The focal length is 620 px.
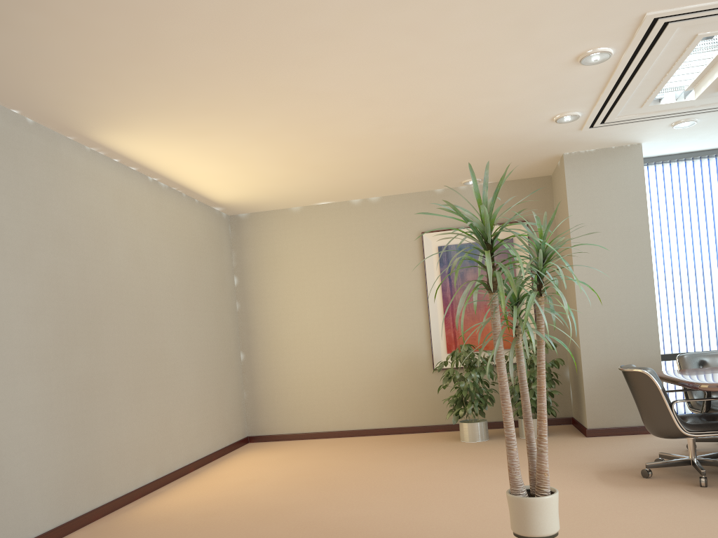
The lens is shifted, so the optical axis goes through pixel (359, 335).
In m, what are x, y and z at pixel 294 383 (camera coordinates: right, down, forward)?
(-0.85, 0.64, 8.11)

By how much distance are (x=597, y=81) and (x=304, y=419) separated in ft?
17.0

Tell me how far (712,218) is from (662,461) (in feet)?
12.3

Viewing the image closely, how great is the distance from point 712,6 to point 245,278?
5.92 metres

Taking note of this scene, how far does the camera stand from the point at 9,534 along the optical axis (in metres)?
3.97

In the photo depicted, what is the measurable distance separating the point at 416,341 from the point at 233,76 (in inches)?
175

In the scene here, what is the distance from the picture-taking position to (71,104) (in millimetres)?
4314

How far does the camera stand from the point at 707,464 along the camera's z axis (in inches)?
182

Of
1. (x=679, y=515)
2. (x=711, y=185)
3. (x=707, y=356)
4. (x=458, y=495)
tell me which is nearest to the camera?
(x=679, y=515)

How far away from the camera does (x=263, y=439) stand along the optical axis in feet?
26.8

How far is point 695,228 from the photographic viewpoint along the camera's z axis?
7095 millimetres

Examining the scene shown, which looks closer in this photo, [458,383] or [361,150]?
[361,150]

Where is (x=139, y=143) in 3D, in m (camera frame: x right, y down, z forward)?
(-1.85, -1.61, 5.21)

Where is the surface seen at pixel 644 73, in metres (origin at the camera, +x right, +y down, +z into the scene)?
(2.12, -1.94, 4.58)

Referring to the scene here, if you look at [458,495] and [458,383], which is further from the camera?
[458,383]

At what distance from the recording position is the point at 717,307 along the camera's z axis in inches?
278

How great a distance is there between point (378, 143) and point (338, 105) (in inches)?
42.1

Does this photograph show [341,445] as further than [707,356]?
Yes

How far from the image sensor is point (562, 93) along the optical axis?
4884 millimetres

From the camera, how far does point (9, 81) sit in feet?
12.8

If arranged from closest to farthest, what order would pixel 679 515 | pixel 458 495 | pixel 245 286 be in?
pixel 679 515 < pixel 458 495 < pixel 245 286

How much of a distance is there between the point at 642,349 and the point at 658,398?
219 centimetres

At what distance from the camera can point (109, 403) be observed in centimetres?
517
